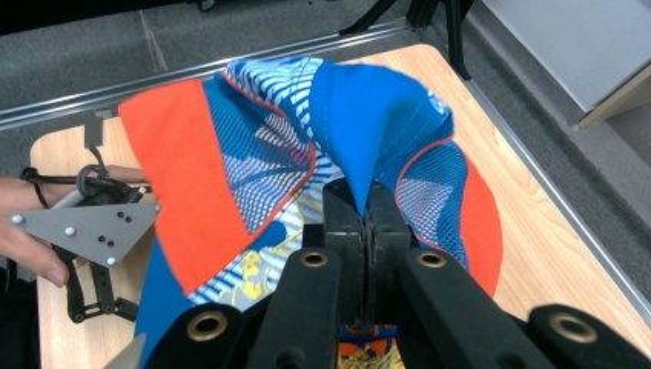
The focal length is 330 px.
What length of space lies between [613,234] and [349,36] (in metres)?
1.206

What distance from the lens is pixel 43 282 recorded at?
343 millimetres

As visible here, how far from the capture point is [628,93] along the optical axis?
1146 millimetres

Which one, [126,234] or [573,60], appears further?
[573,60]

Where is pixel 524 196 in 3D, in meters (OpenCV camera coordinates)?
(0.264, 0.016, 0.439)

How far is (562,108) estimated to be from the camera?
131.4 centimetres

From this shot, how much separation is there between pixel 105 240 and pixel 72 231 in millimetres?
22

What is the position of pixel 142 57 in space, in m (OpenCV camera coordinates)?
(-0.708, -0.489, 1.283)

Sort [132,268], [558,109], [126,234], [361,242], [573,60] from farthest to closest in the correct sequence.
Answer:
1. [558,109]
2. [573,60]
3. [132,268]
4. [126,234]
5. [361,242]

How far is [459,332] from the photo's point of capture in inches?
1.99

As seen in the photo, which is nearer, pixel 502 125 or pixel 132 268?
pixel 132 268

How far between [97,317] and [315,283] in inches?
14.54

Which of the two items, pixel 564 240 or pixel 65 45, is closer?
pixel 564 240

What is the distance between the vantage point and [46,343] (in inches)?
12.51

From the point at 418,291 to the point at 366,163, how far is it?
43 mm

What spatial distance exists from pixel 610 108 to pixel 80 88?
194.0cm

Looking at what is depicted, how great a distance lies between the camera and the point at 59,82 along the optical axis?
119.7cm

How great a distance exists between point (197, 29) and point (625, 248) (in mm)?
1762

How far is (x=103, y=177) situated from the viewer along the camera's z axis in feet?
0.878

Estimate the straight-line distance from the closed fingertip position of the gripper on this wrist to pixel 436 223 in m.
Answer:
0.045

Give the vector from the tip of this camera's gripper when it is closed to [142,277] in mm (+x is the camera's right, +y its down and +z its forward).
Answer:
(-201, 91, 236)

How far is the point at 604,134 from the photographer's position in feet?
4.273

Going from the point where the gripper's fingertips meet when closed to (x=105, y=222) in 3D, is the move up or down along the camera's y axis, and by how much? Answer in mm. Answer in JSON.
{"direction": "down", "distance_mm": 22}

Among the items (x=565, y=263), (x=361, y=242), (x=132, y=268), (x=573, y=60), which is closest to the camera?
(x=361, y=242)

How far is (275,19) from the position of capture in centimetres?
144.7

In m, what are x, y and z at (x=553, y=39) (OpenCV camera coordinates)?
(0.873, -0.553, 1.264)

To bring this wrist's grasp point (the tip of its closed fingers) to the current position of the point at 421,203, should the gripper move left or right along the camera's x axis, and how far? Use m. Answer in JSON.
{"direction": "right", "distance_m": 0.032}
